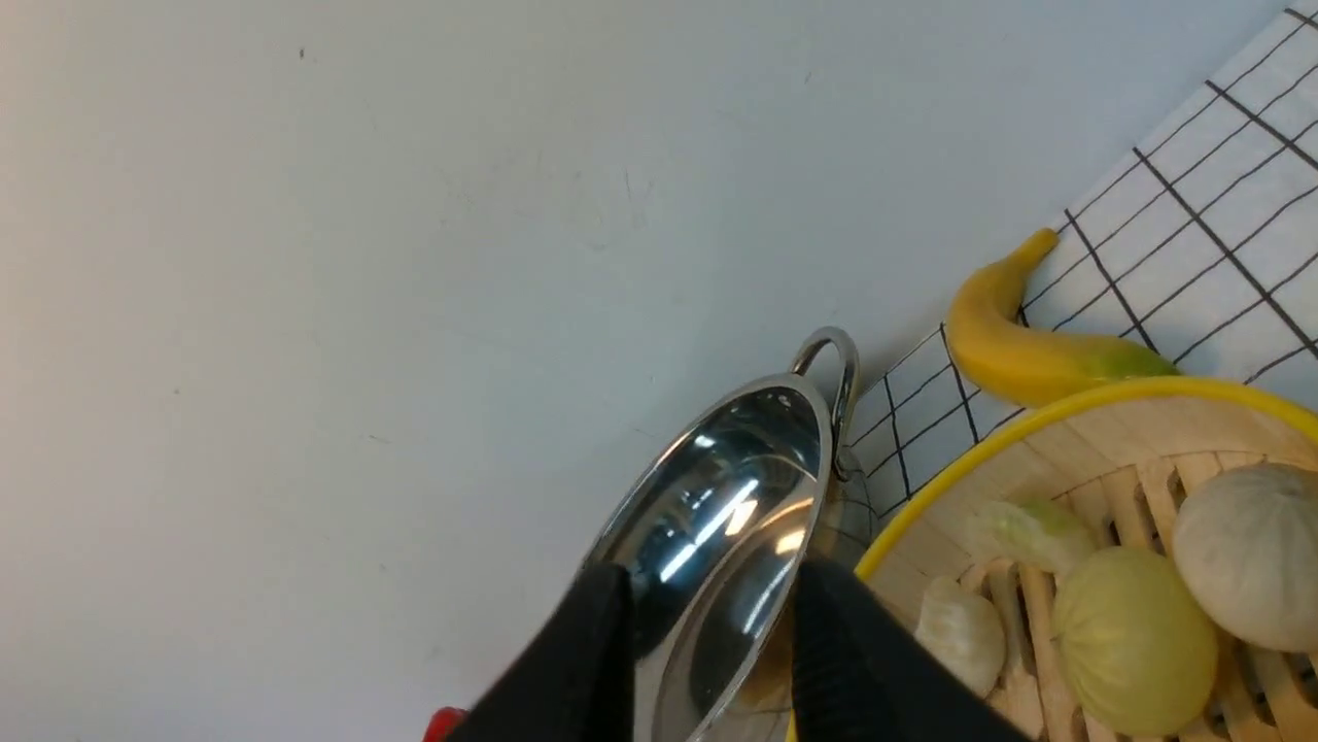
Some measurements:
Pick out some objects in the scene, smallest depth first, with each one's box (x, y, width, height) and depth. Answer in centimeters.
1. white round vegetable: [1173, 464, 145, 188], 24.4 cm
2. yellow round vegetable: [1054, 546, 164, 191], 25.7 cm
3. white round vegetable: [914, 577, 92, 121], 34.3 cm
4. yellow-rimmed basket: [856, 377, 462, 365], 35.1 cm
5. yellow banana: [946, 229, 233, 178], 43.2 cm
6. stainless steel pan: [586, 328, 289, 414], 62.3 cm

